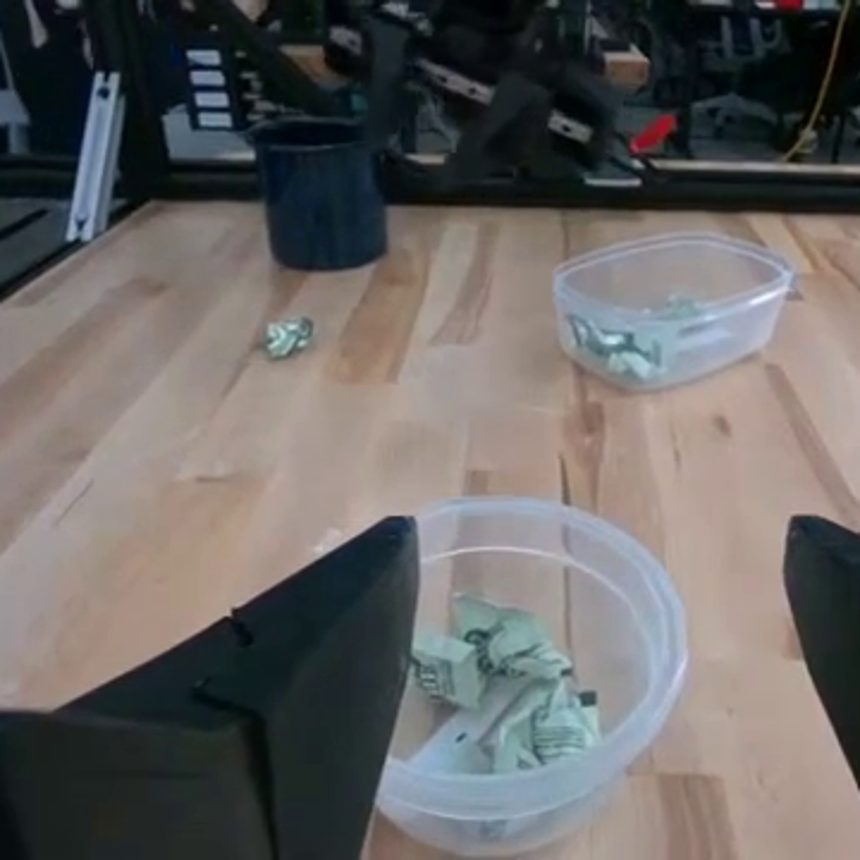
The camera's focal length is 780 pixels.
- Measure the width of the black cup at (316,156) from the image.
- Approximately 7.7 cm
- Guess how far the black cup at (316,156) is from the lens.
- Approximately 51.8 cm
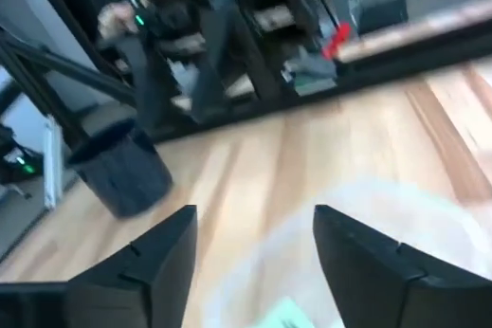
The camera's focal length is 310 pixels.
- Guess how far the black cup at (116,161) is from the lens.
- Approximately 32.5 cm
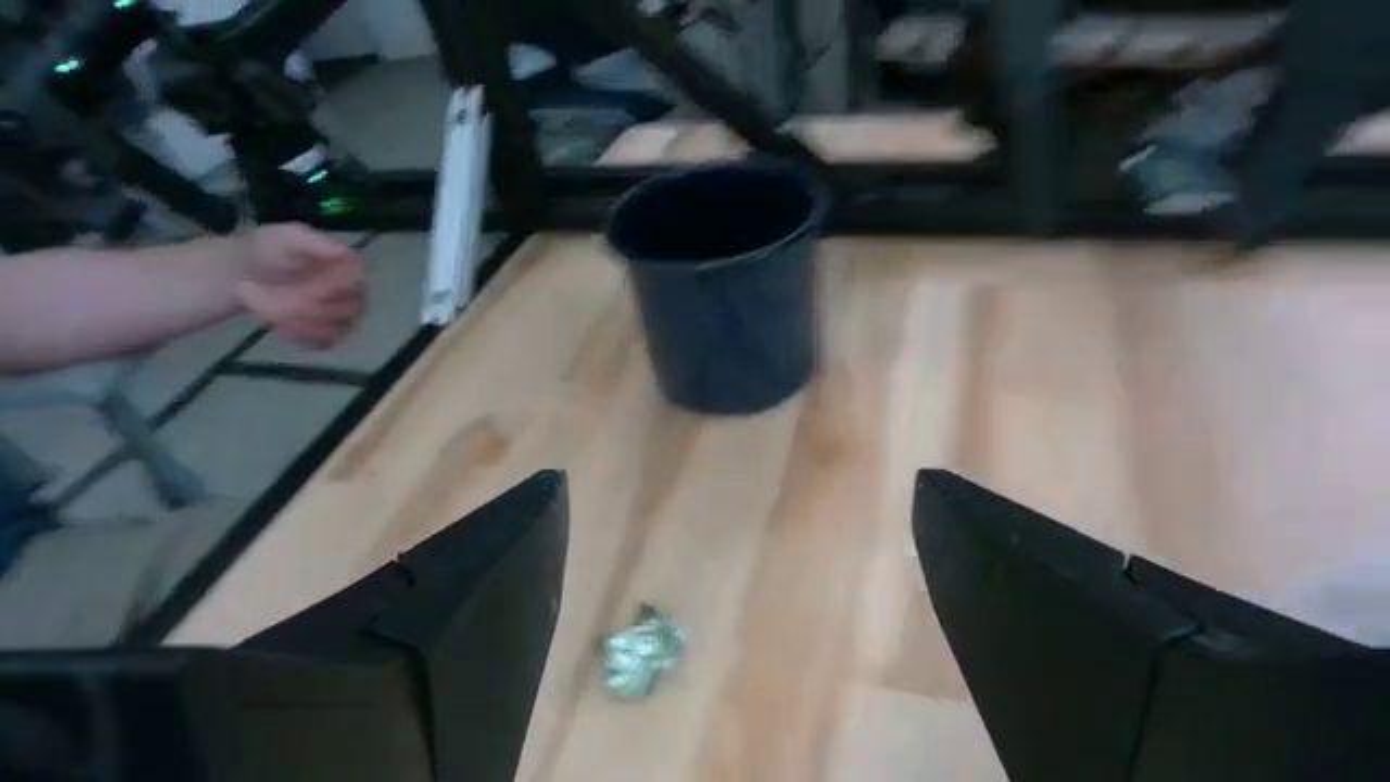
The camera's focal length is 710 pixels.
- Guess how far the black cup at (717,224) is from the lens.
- Approximately 34.9 cm
